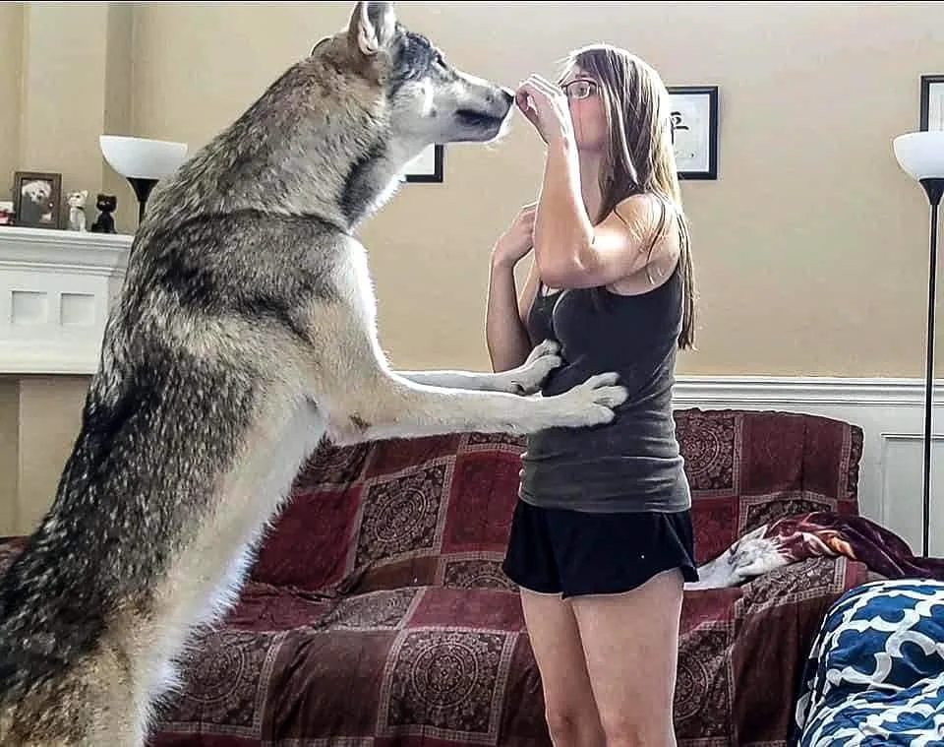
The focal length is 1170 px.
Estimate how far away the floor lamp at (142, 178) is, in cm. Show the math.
Edge pixels: (99, 148), (188, 148)
True size ≈ 28.7 cm
Size in the image = 188 - 99 = 89 px
Depth = focal length * true size / size in the image = 1170 * 28.7 / 89 = 377.3 cm
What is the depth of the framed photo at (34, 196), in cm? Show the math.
Edge pixels: (37, 172), (37, 227)
True size ≈ 19.0 cm
Size in the image = 227 - 172 = 55 px
Depth = focal length * true size / size in the image = 1170 * 19.0 / 55 = 404.2 cm
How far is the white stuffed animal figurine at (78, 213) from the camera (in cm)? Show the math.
Edge pixels: (78, 191), (77, 231)
True size ≈ 14.0 cm
Size in the image = sqrt((78 - 77)^2 + (231 - 191)^2) = 40 px
Depth = focal length * true size / size in the image = 1170 * 14.0 / 40 = 409.5 cm
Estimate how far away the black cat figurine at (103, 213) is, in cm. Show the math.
Edge pixels: (103, 193), (103, 233)
True size ≈ 13.8 cm
Size in the image = 233 - 193 = 40 px
Depth = focal length * true size / size in the image = 1170 * 13.8 / 40 = 403.6 cm
